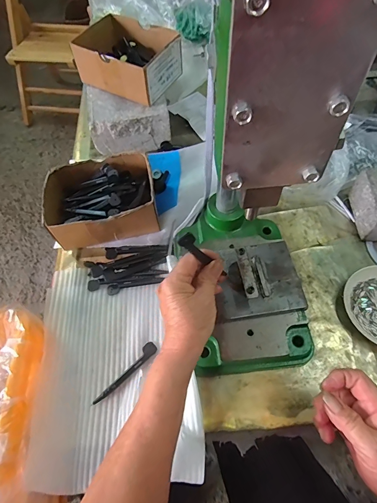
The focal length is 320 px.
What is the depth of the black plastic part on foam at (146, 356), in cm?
41.1
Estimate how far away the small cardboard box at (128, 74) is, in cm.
57.9
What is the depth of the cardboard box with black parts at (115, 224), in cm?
51.5
